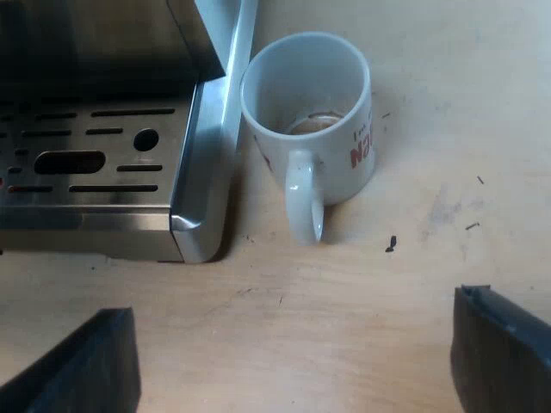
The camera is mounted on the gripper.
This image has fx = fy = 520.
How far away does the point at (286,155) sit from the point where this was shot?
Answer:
32.6 centimeters.
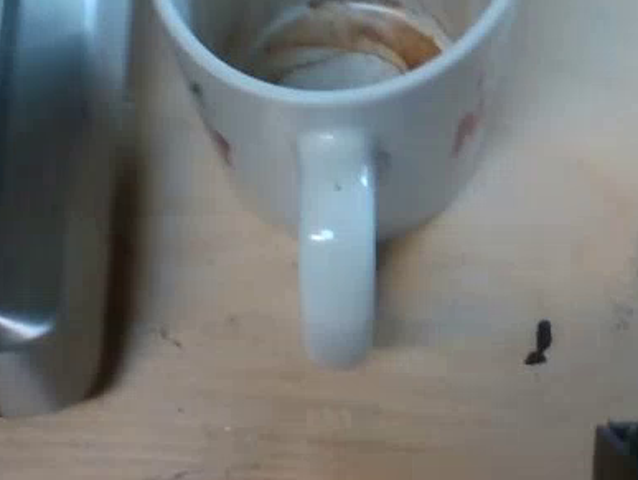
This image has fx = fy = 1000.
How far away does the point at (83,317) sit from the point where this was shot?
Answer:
25.5 centimeters.
